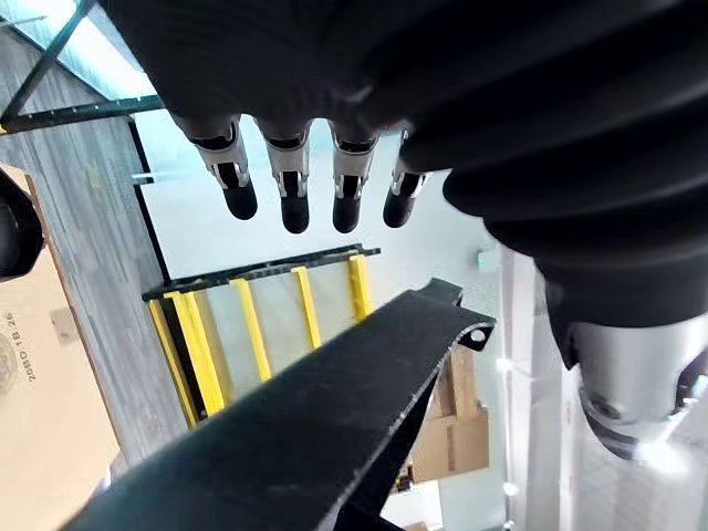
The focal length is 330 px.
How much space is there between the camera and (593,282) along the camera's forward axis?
0.346 feet

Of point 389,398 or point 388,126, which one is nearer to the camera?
point 388,126

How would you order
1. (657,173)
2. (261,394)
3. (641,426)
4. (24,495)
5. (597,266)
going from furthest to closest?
(24,495) → (641,426) → (261,394) → (597,266) → (657,173)

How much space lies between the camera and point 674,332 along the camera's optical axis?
0.118 m

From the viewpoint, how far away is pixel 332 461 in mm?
96

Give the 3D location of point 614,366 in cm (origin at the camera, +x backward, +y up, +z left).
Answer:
(-14.5, -3.9, -11.4)

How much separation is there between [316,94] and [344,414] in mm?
80

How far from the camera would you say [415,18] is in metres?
0.050

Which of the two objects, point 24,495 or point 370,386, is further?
point 24,495

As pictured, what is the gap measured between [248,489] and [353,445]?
0.109 ft

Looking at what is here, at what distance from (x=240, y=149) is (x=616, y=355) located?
176mm

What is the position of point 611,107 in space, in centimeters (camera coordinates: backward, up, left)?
(-5.4, 2.8, -4.2)

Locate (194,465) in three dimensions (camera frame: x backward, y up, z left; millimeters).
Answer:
(-93, -52, 44)

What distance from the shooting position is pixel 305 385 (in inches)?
4.32

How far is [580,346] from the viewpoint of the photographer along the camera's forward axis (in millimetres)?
147

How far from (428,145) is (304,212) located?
0.107 metres

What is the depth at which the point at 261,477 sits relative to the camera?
9.4 centimetres

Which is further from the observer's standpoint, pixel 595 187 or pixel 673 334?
pixel 673 334

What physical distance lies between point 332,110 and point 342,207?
0.095 metres

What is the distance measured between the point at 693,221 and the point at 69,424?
53.5cm

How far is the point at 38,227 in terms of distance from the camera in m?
0.387

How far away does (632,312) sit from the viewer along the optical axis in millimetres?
111

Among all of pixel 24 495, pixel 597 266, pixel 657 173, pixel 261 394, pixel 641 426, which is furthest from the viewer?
pixel 24 495
